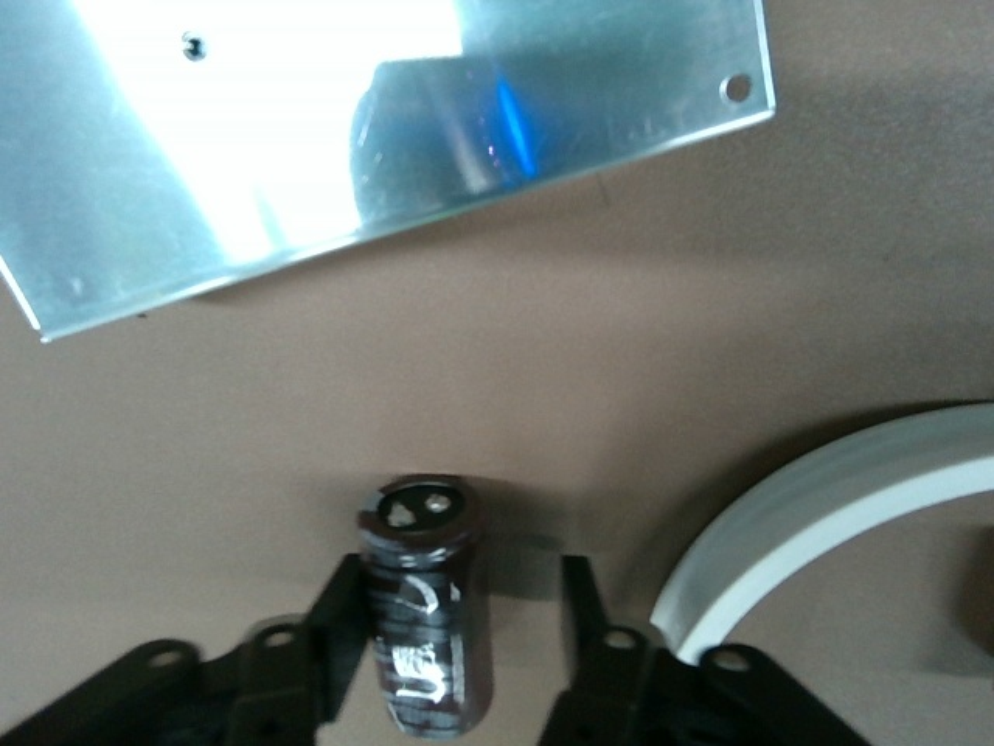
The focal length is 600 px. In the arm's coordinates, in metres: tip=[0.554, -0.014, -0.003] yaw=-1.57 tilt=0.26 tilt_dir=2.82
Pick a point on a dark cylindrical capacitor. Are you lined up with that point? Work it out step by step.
Dark cylindrical capacitor: pixel (424, 622)
Where the gripper would land: (464, 607)
Error right in the picture ≈ -0.005 m
Error up in the picture ≈ 0.018 m, after correcting for the viewing angle (in raw pixels, the point is below the landing spot)
Picture right, in the arm's axes = (cos(yaw), sin(yaw)) = (cos(-1.57), sin(-1.57)) = (0.001, -1.000)
Picture up, in the arm's axes = (-sin(yaw), cos(yaw)) = (1.000, 0.001)
Move = error right × picture right + error up × picture up = -0.005 × (0.001, -1.000) + 0.018 × (1.000, 0.001) = (0.018, 0.005) m
Target = tip + move = (0.554, -0.014) + (0.018, 0.005) = (0.572, -0.009) m
Length of the move = √(0.018² + 0.005²) = 0.019 m
Lined up (within 0.02 m)? 0.019 < 0.02, so yes
